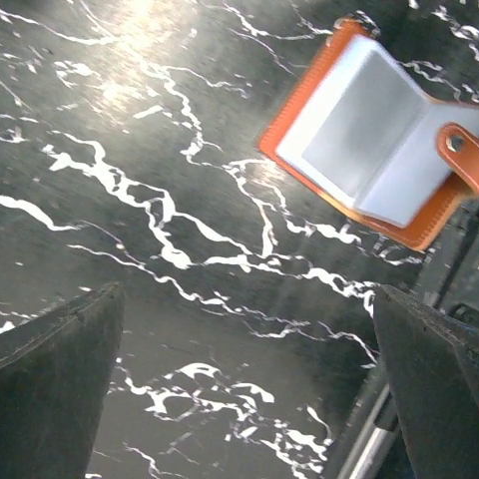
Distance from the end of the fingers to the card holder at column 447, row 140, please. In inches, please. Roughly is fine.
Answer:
6 in.
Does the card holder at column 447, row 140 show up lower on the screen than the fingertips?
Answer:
No.
